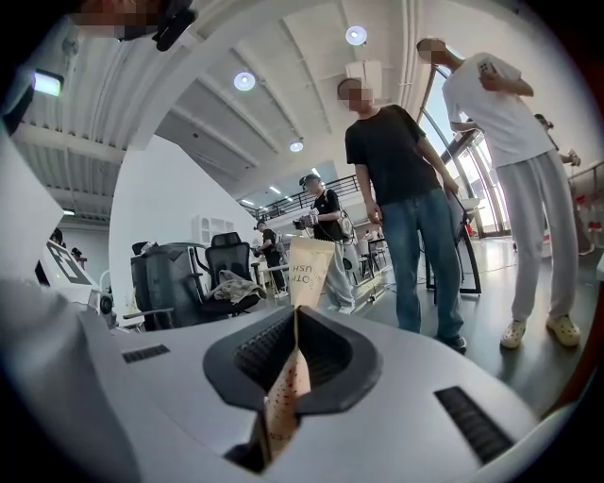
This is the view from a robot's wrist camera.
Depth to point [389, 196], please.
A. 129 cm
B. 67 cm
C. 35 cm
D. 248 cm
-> B. 67 cm
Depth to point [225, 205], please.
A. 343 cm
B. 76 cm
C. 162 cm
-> A. 343 cm
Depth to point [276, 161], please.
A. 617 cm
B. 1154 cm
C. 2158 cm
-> A. 617 cm
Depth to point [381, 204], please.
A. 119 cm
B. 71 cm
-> B. 71 cm
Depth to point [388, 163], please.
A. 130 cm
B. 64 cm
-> B. 64 cm
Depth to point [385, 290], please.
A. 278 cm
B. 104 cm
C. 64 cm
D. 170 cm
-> D. 170 cm
